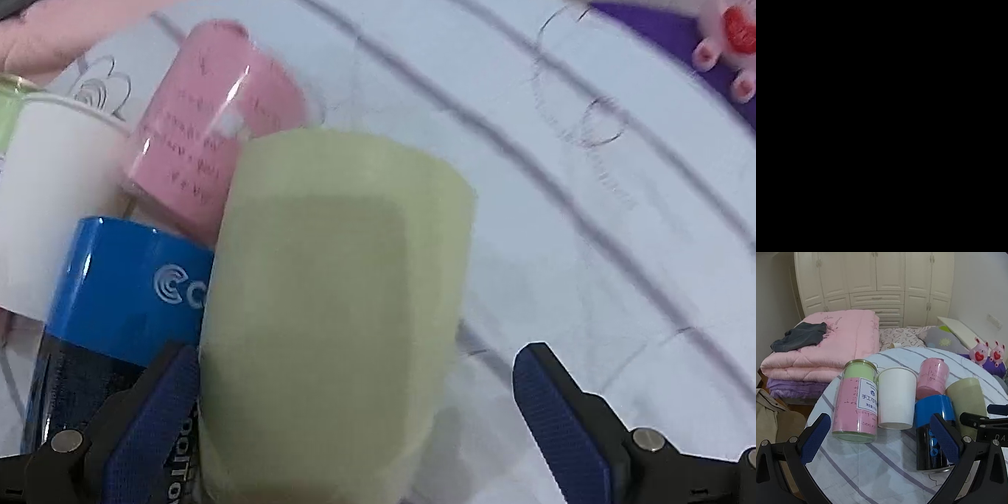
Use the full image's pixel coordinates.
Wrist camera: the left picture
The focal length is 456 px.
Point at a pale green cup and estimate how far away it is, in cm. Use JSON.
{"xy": [326, 311], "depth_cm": 10.7}
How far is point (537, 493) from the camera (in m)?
0.13
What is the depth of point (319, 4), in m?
0.25
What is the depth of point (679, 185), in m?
0.17
